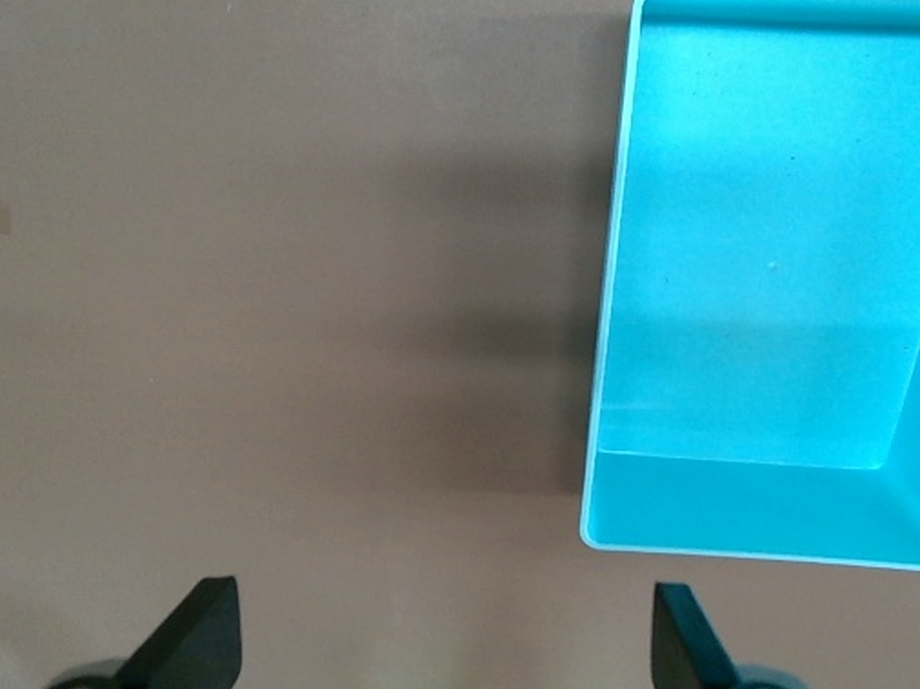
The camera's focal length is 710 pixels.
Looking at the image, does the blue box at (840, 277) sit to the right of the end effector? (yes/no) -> Yes.
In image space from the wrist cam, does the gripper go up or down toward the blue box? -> up
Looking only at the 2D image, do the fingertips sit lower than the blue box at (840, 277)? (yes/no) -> Yes.
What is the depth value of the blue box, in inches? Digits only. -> 18
